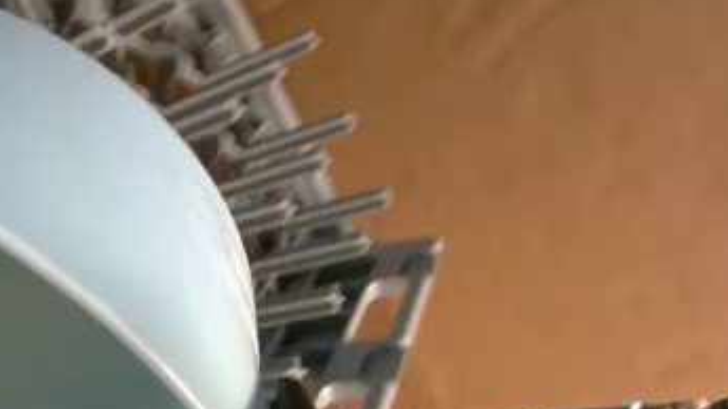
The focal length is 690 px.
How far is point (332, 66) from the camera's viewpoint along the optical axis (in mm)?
533

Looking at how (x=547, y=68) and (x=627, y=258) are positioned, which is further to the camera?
(x=627, y=258)

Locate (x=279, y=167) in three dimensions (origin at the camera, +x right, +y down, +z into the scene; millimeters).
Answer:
(-53, -23, 419)

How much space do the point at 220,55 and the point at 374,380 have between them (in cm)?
22.4

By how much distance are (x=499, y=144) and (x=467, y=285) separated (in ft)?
0.421

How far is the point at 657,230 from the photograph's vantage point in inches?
20.84

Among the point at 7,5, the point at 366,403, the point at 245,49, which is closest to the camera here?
the point at 7,5

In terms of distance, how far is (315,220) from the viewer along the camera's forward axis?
450 millimetres

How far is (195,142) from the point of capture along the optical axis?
1.286 feet

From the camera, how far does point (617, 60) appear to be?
483 millimetres

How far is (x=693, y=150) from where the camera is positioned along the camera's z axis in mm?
498

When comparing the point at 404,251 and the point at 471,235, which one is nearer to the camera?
the point at 404,251

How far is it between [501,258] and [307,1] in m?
0.253

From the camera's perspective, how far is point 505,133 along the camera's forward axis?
0.524 meters

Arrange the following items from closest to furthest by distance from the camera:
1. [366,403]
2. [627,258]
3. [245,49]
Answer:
1. [366,403]
2. [245,49]
3. [627,258]

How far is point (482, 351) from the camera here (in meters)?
0.616

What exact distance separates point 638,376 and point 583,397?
0.156 ft

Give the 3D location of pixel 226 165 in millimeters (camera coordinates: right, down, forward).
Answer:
(-85, -24, 416)

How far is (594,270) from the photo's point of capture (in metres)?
0.555

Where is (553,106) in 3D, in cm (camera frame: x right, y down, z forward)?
(12.9, -6.9, 50.7)

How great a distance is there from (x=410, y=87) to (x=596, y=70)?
12.5cm

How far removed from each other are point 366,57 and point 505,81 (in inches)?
3.99
